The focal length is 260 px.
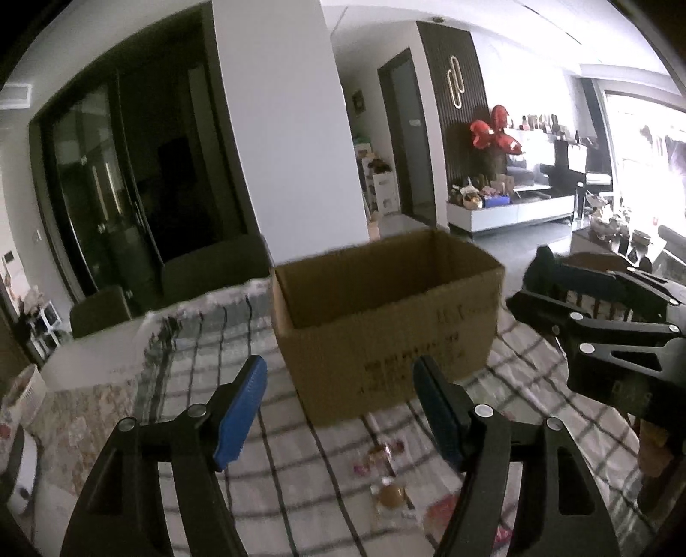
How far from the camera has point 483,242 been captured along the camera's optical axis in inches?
89.31

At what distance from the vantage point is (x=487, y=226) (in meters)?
2.075

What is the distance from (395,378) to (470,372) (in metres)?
0.116

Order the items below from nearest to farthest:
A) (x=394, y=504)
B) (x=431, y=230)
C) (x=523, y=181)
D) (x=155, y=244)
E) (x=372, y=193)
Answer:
(x=394, y=504) < (x=431, y=230) < (x=155, y=244) < (x=523, y=181) < (x=372, y=193)

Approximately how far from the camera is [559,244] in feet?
6.516

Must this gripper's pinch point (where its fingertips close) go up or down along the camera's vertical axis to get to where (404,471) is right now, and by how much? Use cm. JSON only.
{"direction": "down", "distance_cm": 14.7}

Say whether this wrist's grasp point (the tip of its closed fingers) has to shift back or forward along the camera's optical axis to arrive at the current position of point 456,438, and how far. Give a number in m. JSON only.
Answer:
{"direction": "back", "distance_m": 0.065}

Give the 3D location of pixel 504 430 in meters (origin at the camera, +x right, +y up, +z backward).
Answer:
(0.051, -0.043, -0.061)

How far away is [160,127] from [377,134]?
121.69 inches

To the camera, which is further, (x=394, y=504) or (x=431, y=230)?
(x=431, y=230)

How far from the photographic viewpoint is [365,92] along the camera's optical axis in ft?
10.188

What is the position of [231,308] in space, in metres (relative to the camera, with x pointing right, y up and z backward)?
(-0.249, -0.040, -0.570)

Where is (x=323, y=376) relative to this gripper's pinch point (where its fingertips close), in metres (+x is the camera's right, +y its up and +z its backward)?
(-0.015, -0.043, -0.102)

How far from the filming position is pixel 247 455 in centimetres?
25.6

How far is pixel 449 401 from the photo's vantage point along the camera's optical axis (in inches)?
3.08

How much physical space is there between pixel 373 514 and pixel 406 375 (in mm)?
150

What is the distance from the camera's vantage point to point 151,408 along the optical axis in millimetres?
330

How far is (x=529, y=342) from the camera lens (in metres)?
0.309

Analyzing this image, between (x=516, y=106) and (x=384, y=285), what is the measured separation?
3223 millimetres

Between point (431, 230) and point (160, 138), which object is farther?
point (160, 138)

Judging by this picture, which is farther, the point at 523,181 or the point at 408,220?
the point at 408,220

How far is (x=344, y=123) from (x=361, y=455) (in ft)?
4.687

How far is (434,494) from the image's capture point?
18.5 cm

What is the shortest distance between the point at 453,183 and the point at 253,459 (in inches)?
104.46

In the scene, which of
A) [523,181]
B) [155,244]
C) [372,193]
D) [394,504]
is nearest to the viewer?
[394,504]

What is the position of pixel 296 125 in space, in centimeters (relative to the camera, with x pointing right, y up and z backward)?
(-21.9, 84.8, -114.3)

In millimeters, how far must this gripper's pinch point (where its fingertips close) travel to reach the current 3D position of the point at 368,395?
156
